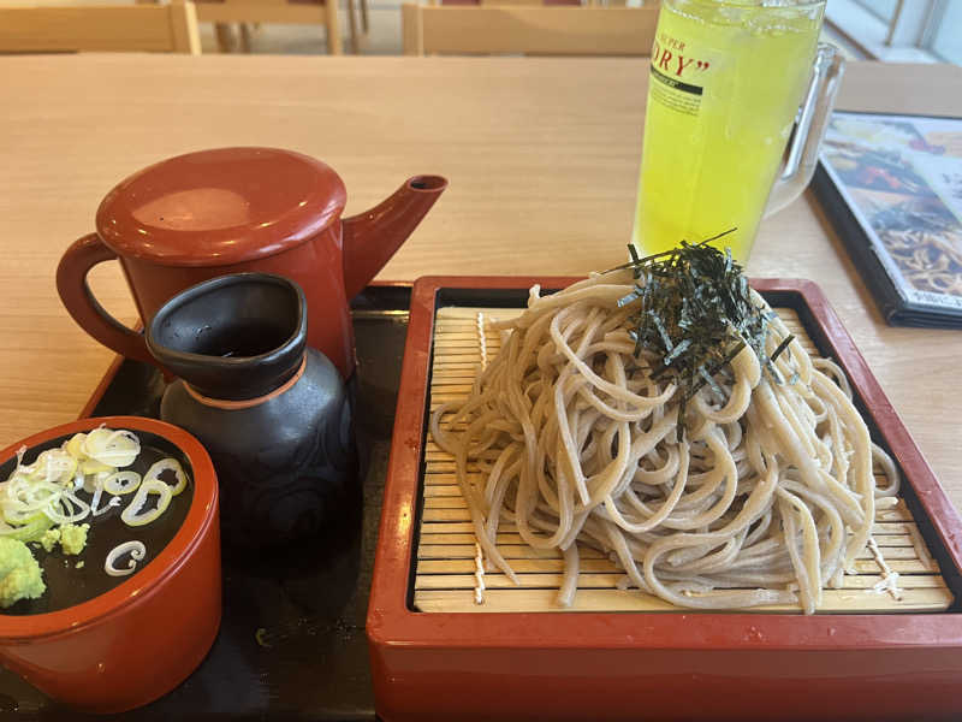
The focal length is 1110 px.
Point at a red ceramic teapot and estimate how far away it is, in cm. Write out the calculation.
Position in the image: (237, 238)
Endpoints: (60, 260), (425, 213)
Size in pixels = √((425 - 60)² + (260 - 213)²) = 368 px
Actual size ≈ 15.5 cm
Distance = focal length · actual size / size in pixels = 1110 · 15.5 / 368 = 46.8 cm
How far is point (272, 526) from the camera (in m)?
0.445
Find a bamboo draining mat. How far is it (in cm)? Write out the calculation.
Position in the image: (598, 570)
Endpoints: (425, 487), (951, 599)
Size in pixels = √((951 - 425)² + (599 - 487)²) = 538 px
Actual size ≈ 20.7 cm
Distance = focal length · actual size / size in pixels = 1110 · 20.7 / 538 = 42.7 cm
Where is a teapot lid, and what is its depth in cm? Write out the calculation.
Position in the image: (221, 206)
Endpoints: (96, 223), (344, 189)
Size in pixels = √((344 - 96)² + (223 - 189)²) = 250 px
Actual size ≈ 10.4 cm
Distance = focal length · actual size / size in pixels = 1110 · 10.4 / 250 = 46.2 cm
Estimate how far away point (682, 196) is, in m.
0.583
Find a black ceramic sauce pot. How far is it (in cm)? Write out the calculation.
Position in the image: (257, 403)
Endpoints: (209, 280), (308, 536)
Size in pixels = √((308 - 209)² + (536 - 280)²) = 274 px
Actual size ≈ 10.6 cm
Distance = focal length · actual size / size in pixels = 1110 · 10.6 / 274 = 42.9 cm
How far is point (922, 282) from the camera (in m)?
0.618
